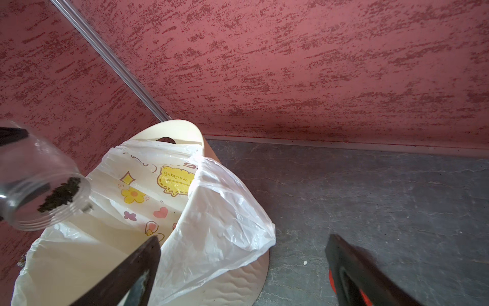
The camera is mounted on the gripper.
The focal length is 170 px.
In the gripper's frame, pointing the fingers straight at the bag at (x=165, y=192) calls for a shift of 6.0 inches to the left and 5.3 inches down.
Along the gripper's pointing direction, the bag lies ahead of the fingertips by 8.1 inches.
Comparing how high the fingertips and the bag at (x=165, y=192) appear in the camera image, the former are lower.
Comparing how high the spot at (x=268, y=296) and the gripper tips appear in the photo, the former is lower.
